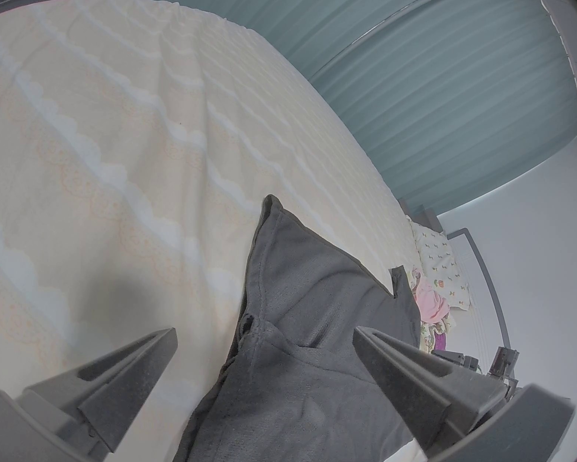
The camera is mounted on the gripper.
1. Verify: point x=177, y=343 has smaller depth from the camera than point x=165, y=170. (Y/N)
Y
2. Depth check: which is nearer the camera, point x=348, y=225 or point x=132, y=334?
Point x=132, y=334 is nearer the lens.
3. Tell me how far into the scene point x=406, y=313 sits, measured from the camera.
Somewhere near 17.8 in.
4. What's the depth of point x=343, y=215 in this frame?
Looks like 14.0 in.
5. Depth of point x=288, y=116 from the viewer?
14.7 in, roughly.
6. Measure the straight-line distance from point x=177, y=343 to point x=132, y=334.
They're about 1.0 in apart.
